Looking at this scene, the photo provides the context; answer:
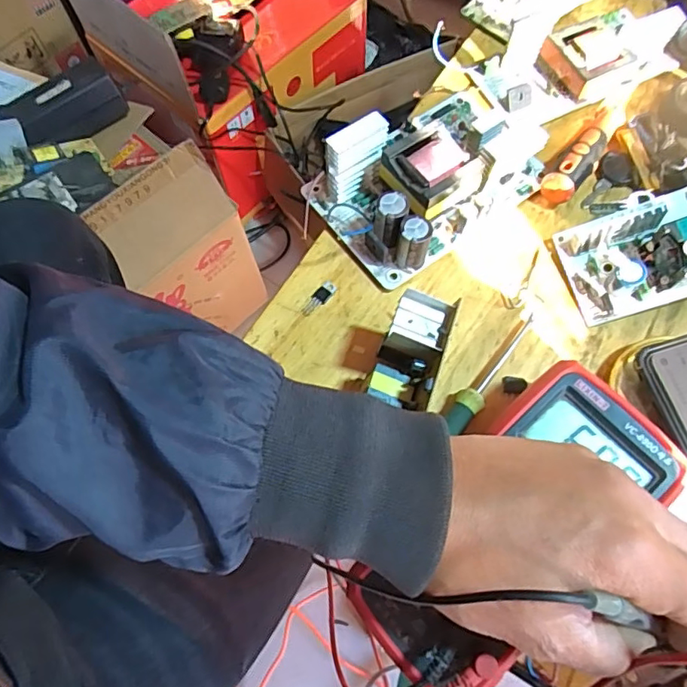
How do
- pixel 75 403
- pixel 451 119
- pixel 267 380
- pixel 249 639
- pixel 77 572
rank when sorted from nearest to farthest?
pixel 75 403, pixel 267 380, pixel 451 119, pixel 77 572, pixel 249 639

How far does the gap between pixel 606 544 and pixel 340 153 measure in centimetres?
28.0

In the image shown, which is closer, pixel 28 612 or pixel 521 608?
pixel 521 608

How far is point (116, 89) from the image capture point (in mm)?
725

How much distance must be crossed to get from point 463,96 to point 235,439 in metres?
0.38

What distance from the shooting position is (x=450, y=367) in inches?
14.15

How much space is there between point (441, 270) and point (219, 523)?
25.7cm

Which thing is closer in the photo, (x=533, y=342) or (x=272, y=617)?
(x=533, y=342)

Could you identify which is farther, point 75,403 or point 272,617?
point 272,617

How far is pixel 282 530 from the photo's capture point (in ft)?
0.66

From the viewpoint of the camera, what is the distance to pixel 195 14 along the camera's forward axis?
0.78 m

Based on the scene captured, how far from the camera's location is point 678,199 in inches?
14.45

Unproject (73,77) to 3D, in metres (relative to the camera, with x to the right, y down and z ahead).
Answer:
(-0.355, -0.350, 0.701)

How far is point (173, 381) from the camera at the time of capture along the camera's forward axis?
7.36 inches

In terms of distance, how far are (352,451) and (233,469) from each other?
46mm

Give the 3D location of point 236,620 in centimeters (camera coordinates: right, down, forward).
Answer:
(-10.8, 28.0, 53.8)

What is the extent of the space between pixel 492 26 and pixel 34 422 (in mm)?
487

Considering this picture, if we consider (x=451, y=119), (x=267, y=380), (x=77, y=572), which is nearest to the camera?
(x=267, y=380)

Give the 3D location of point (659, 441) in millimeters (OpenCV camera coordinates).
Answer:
(169, 53, 285)

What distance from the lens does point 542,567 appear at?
185 mm

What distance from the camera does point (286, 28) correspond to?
2.895ft

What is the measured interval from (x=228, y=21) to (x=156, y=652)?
845mm

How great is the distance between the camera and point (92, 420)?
0.19 meters
